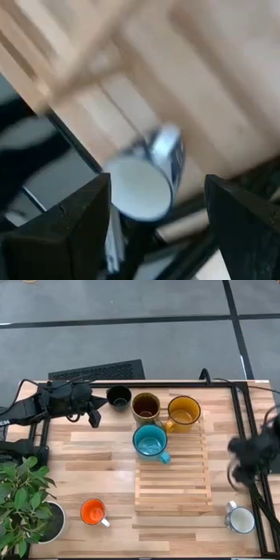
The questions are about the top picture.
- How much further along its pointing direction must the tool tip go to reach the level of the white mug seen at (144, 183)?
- About 13.3 cm, forward only.
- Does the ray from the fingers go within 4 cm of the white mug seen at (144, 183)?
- no
